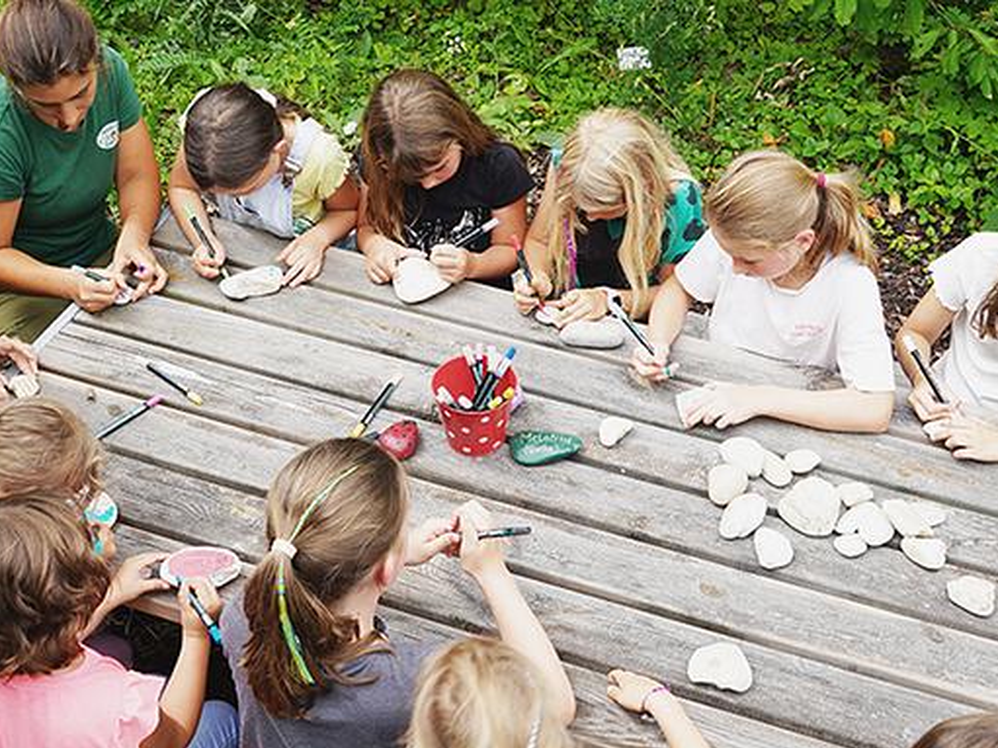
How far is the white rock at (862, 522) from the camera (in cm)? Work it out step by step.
Opposite edges: (836, 529), (894, 529)
Real size across the view ≈ 11.2 cm
Size in pixels = 894 − 836 = 58 px
Focal length ≈ 1300 px
Distance = focal length × real size / size in pixels = 1300 × 11.2 / 58 = 251.0 cm
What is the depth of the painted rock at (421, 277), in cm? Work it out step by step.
Opposite edges: (391, 283), (451, 283)
Real size across the view ≈ 14.4 cm
Size in pixels = 451 − 391 = 60 px
Distance = focal length × real size / size in pixels = 1300 × 14.4 / 60 = 312.0 cm
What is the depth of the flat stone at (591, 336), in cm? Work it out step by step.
Opposite edges: (556, 334), (626, 334)
Real size across the view ≈ 15.9 cm
Size in pixels = 626 − 556 = 70 px
Distance = focal length × real size / size in pixels = 1300 × 15.9 / 70 = 295.3 cm
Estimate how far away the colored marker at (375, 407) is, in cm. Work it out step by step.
Opposite edges: (397, 377), (355, 437)
Real size across the view ≈ 15.7 cm
Size in pixels = √((397 − 355)² + (437 − 377)²) = 73 px
Distance = focal length × real size / size in pixels = 1300 × 15.7 / 73 = 279.6 cm
